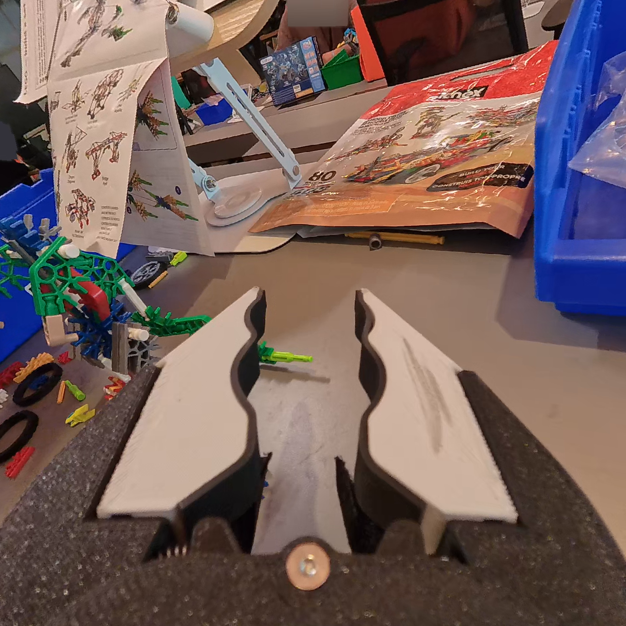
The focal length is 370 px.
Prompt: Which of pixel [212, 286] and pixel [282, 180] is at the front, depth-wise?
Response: pixel [212, 286]

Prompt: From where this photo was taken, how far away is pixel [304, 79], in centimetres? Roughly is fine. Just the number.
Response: 194

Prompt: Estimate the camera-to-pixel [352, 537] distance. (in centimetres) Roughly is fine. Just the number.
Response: 15

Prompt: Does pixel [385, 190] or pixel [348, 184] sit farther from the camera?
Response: pixel [348, 184]

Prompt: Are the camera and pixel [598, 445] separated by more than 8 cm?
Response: yes

